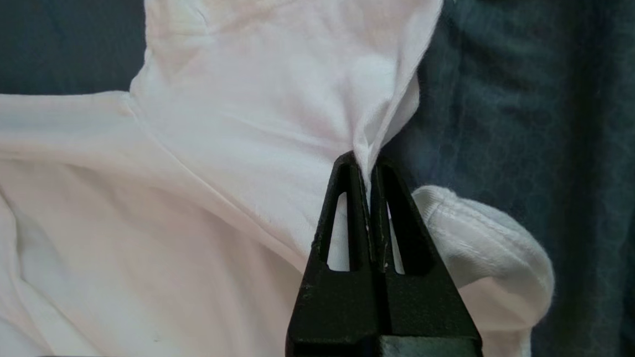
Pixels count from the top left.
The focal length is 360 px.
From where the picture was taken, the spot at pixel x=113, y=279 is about 25.3 cm away.
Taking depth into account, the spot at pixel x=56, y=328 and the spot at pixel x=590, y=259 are 33.3 cm apart.
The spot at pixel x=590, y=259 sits 11.4 cm from the camera.
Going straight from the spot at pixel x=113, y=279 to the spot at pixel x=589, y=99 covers 29.0 cm.
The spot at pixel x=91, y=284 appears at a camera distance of 26.4 cm.
